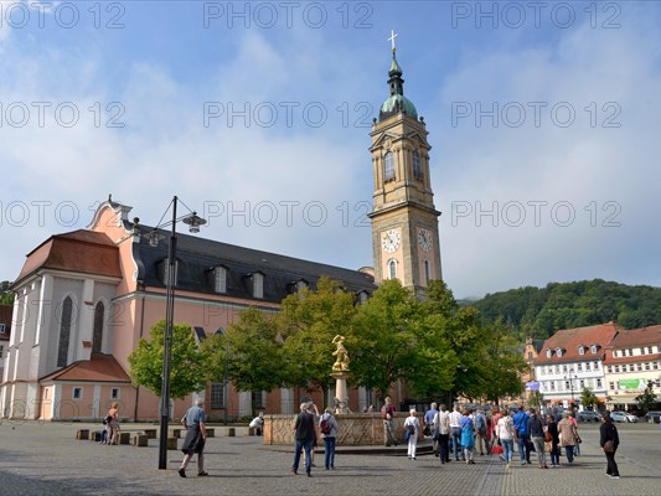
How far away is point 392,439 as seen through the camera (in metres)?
23.3

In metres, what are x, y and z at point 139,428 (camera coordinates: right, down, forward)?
(-10.79, 10.19, 34.50)

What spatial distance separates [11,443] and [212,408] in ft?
85.4

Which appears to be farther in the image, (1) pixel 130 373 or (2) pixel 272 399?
(2) pixel 272 399

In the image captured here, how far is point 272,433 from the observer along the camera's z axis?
80.6 ft

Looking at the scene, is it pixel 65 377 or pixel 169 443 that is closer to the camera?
pixel 169 443

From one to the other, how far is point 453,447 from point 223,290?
34713 millimetres

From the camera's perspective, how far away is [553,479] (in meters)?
15.8

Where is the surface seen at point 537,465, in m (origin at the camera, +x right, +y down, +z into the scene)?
(6.62, 6.96, 19.64)

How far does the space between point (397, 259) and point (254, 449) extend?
43.1 metres

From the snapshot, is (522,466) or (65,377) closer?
(522,466)

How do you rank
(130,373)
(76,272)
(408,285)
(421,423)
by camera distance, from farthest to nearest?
(408,285), (76,272), (130,373), (421,423)

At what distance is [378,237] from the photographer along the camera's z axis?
219ft

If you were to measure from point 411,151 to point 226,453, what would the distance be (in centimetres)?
5085

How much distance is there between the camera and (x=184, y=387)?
37.0 meters

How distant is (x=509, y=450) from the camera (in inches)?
761

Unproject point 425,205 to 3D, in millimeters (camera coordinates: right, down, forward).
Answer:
(10368, -4638, 66598)

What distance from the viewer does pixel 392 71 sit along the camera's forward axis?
7207 cm

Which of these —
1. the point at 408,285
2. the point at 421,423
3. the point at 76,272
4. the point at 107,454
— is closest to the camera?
the point at 107,454

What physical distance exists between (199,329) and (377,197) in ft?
91.9

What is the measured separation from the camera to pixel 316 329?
40.8 m

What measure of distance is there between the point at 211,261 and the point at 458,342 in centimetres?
2232

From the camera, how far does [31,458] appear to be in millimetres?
17205
